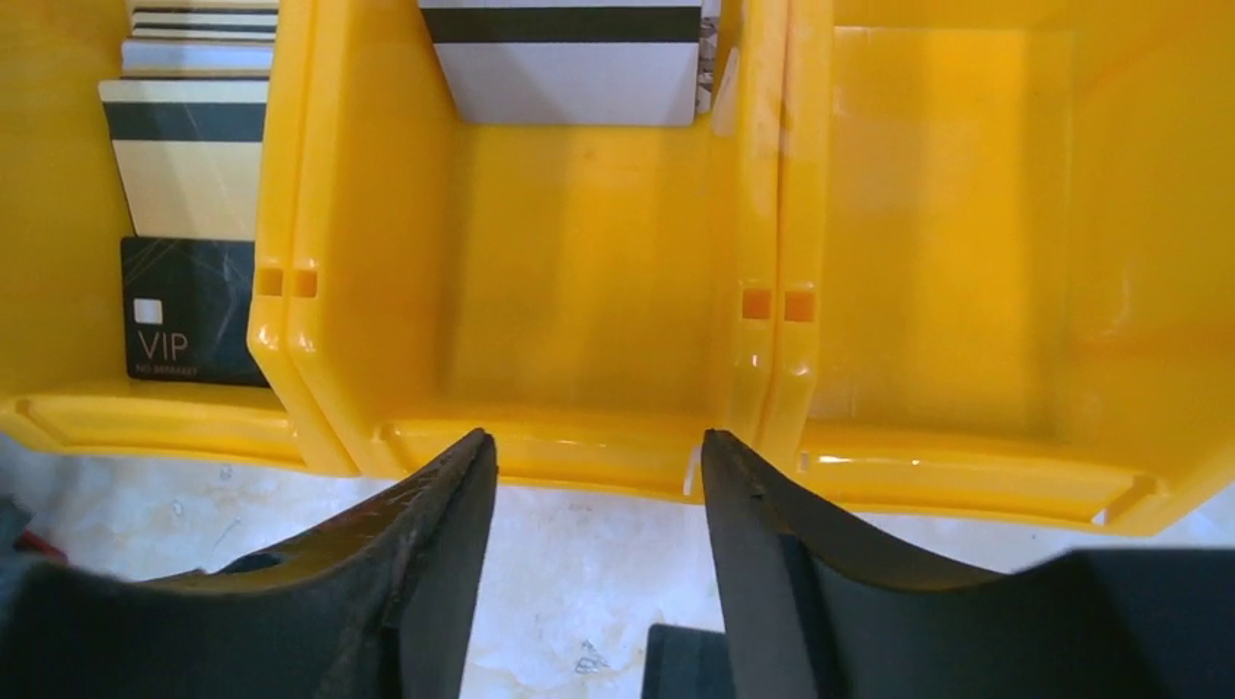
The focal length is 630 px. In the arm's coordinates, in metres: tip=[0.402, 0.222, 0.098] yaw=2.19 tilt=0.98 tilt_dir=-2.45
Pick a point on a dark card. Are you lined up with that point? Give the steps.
Dark card: at (187, 275)
Going straight down, the gripper lands at: (615, 437)
Error right in the picture ≈ -0.161 m
Error up in the picture ≈ 0.057 m
Picture right, in the arm's axes = (cos(yaw), sin(yaw)) = (cos(2.19), sin(2.19)) = (-0.580, 0.814)
Picture up, in the arm's axes = (-sin(yaw), cos(yaw)) = (-0.814, -0.580)
Move = error right · picture right + error up · picture up = -0.161 · (-0.580, 0.814) + 0.057 · (-0.814, -0.580) = (0.047, -0.164) m
Target = tip + move = (0.402, 0.222) + (0.047, -0.164) = (0.449, 0.058) m
Distance to move = √(0.047² + (-0.164)²) = 0.171 m
Lined up (within 0.02 m)? 0.171 ≥ 0.02, so no
